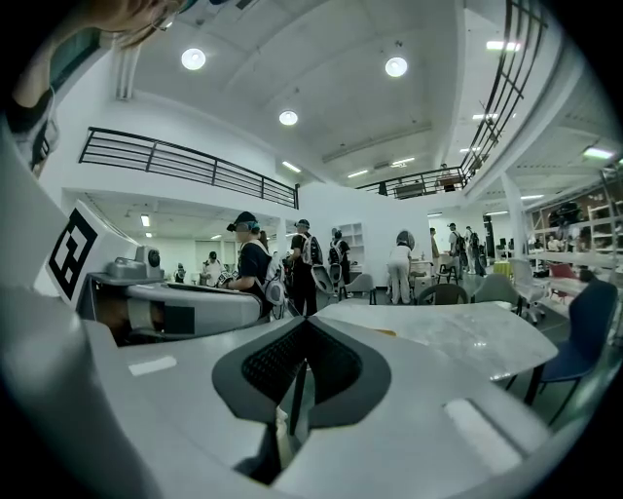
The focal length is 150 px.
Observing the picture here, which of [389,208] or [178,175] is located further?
[389,208]

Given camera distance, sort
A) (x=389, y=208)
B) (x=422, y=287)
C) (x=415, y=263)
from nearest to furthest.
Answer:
1. (x=422, y=287)
2. (x=415, y=263)
3. (x=389, y=208)

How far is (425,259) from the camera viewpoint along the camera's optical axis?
295.2cm

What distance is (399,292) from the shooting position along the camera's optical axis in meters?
2.58

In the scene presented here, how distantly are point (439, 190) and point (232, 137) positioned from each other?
6675 mm

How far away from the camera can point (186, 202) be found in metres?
2.49

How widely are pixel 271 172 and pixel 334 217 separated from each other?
2.59 meters

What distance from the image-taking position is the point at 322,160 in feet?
22.34

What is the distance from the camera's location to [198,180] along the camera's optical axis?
2698 mm

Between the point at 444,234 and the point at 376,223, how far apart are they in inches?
120.34

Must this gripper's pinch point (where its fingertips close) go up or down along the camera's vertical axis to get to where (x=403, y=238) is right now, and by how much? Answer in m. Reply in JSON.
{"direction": "up", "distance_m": 0.216}

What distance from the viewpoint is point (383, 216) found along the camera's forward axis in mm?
3540

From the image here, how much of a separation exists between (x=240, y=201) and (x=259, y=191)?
79.8cm

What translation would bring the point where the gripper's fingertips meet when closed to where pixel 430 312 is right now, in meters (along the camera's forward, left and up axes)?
(0.562, -0.717, -0.340)

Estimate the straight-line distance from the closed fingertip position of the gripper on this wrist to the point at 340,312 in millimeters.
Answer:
914

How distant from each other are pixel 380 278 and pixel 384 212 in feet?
5.51

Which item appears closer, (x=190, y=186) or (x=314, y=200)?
(x=190, y=186)

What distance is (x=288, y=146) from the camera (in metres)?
4.99

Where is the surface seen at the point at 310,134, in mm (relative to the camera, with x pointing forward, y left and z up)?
(5107, -54, 4398)

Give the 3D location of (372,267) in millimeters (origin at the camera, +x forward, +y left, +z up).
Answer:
(3580, -1630, -581)

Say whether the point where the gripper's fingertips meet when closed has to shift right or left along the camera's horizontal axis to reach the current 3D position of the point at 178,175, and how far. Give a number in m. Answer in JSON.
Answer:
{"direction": "left", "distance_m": 2.768}

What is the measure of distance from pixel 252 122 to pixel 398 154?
21.038 feet

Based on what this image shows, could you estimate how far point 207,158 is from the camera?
2825 mm

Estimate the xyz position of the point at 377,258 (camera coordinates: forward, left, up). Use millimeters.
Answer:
(3535, -1739, -353)

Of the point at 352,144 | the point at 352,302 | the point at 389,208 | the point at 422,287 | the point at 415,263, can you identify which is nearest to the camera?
the point at 352,302

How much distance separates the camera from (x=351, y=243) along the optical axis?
3882mm

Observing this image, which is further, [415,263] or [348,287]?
[415,263]
